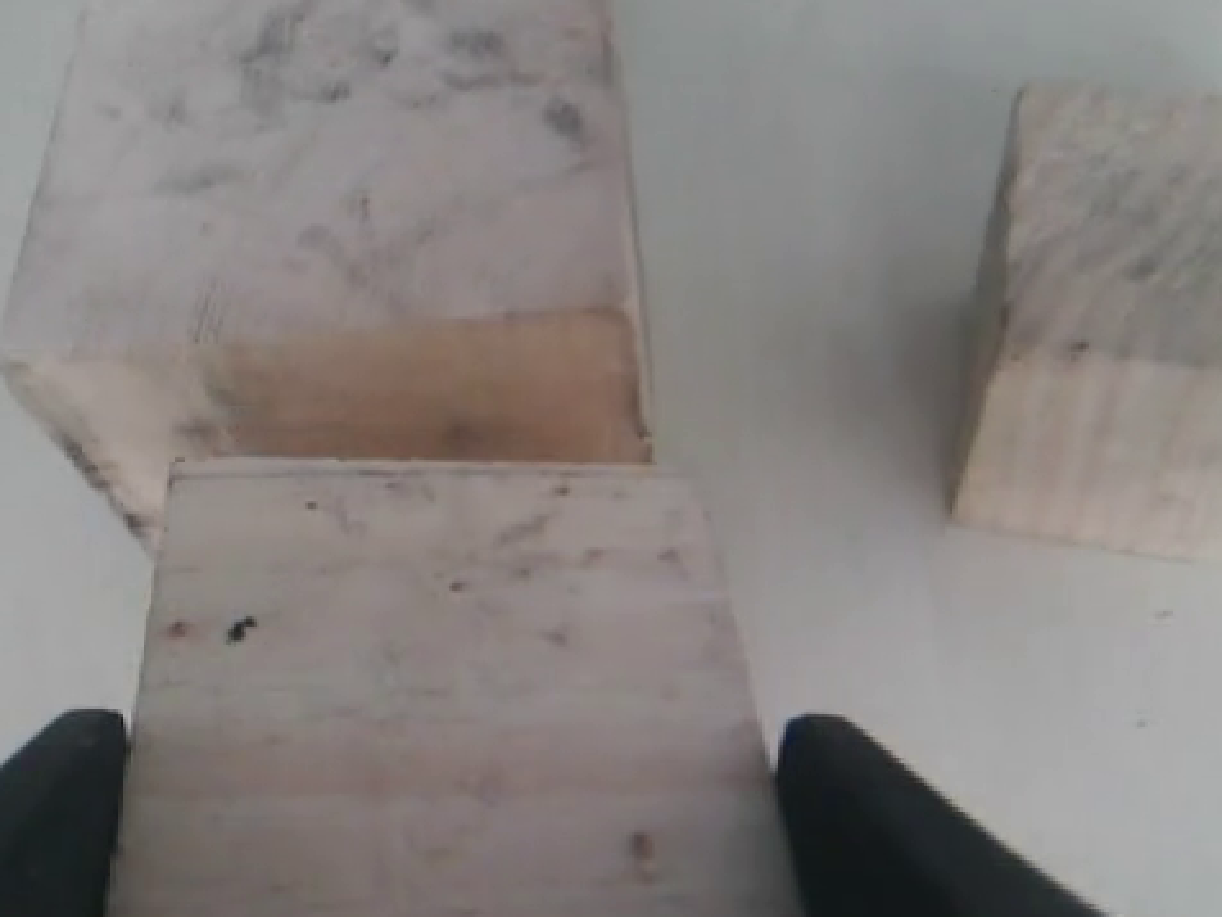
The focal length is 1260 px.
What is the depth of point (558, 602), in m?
0.120
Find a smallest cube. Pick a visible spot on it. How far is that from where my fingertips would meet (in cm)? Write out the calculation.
Where the fingertips would meet: at (442, 790), depth ≈ 12.0 cm
Smallest cube: at (1123, 381), depth ≈ 16.3 cm
Forward = object depth - fingertip depth = 16.3 - 12.0 = 4.3 cm
Right of the fingertips ≈ 8.7 cm
Down from the fingertips ≈ -4.1 cm
Total distance = √(forward² + right² + down²) = √(4.3² + 8.7² + (-4.1)²) = 10.5 cm
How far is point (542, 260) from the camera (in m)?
0.151
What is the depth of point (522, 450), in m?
0.168
